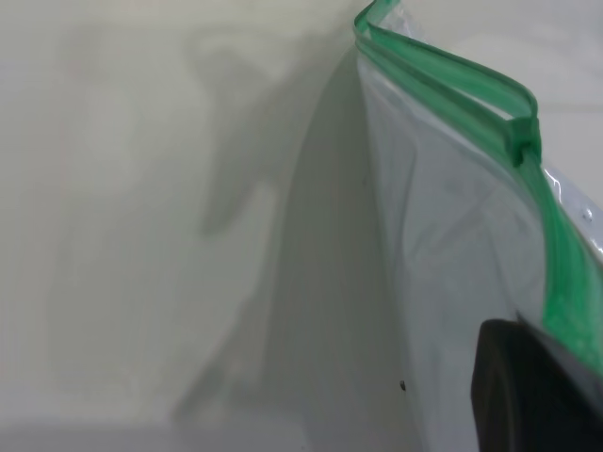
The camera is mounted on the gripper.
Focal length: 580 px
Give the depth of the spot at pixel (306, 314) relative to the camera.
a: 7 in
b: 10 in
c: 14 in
b
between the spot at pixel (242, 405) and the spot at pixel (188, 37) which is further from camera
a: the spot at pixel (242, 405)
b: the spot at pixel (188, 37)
b
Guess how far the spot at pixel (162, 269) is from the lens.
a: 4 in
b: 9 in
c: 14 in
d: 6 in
b
